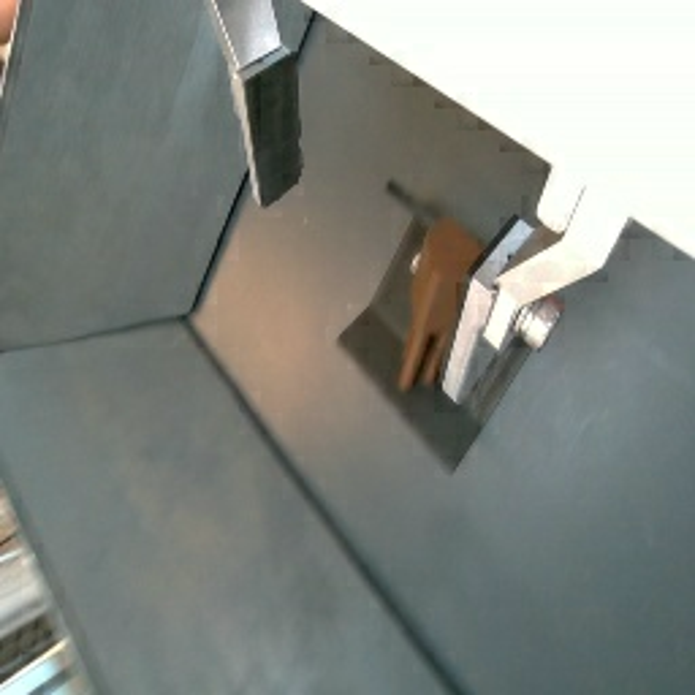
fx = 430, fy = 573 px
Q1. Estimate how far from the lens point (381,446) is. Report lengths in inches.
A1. 14.7

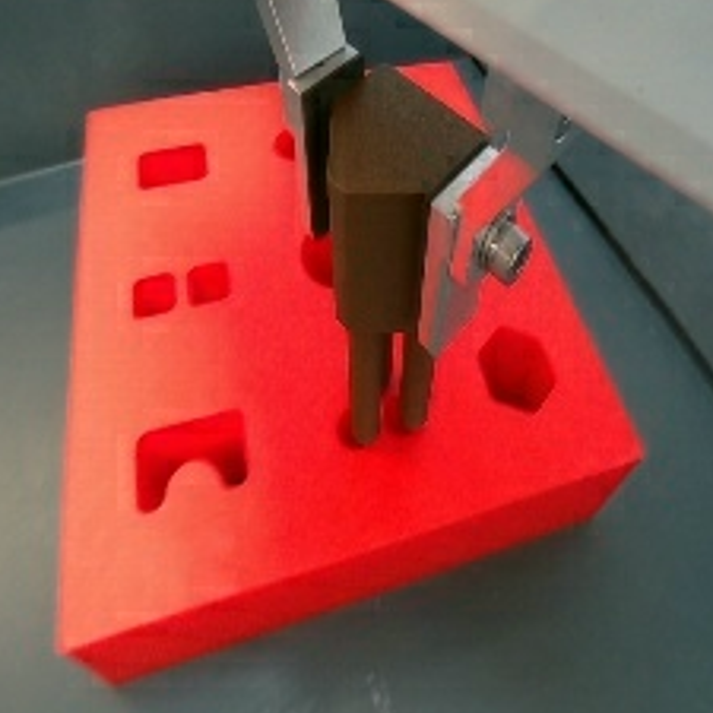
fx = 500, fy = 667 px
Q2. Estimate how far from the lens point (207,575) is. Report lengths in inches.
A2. 6.9

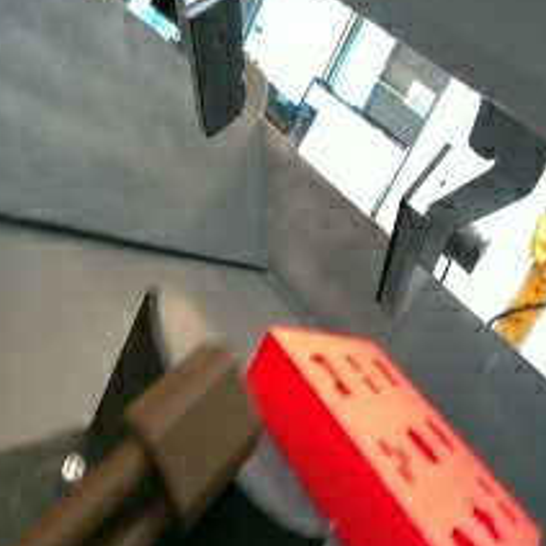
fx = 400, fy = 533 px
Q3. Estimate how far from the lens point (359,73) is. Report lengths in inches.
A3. 108.6

